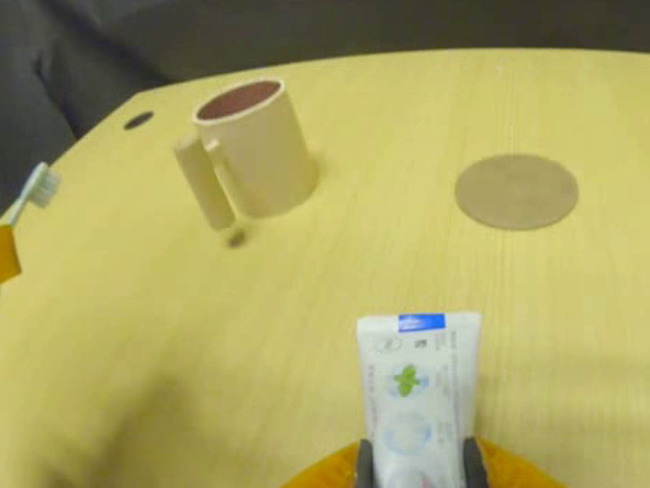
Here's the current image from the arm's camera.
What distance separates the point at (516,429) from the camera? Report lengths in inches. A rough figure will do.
7 inches.
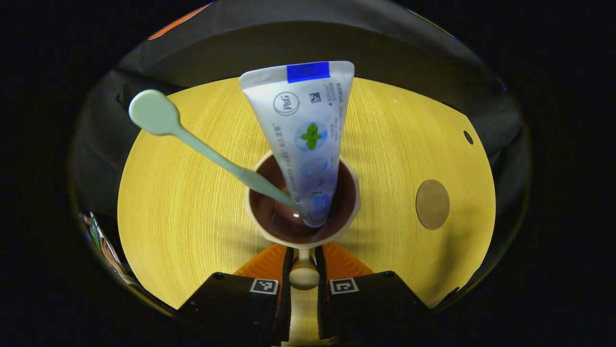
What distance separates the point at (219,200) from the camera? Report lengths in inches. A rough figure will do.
9 inches.
